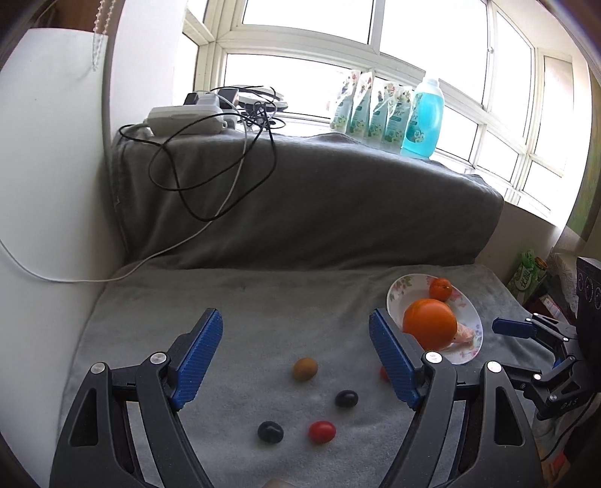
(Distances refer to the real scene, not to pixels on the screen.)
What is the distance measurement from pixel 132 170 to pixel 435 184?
0.500 meters

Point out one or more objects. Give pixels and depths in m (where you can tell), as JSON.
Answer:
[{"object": "mandarin", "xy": [441, 289], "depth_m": 0.308}, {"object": "brown longan", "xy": [305, 368], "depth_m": 0.219}, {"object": "grey backrest", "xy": [319, 210], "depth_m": 0.349}, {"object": "flowered plate", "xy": [398, 296], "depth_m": 0.321}, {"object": "white wall", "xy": [49, 169]}, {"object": "cherry tomato", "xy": [321, 431], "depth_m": 0.162}]

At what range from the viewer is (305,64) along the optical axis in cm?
79.0

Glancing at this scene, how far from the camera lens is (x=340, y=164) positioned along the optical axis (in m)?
0.314

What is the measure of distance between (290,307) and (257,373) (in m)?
0.105

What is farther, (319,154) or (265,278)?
(265,278)

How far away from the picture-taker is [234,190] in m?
0.314

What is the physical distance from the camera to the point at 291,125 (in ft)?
2.728

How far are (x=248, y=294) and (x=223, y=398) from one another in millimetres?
150

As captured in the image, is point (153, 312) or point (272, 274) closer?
point (153, 312)

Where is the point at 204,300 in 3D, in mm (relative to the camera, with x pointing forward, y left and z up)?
(292, 124, -69)

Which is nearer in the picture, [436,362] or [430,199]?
[436,362]

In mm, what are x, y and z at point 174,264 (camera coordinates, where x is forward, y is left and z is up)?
(347, 203, -25)

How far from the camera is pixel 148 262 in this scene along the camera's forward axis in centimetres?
32.6

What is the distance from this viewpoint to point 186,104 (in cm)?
28.7

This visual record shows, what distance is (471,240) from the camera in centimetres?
43.7

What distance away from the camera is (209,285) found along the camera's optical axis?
315 millimetres

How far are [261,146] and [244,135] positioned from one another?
1.38 inches
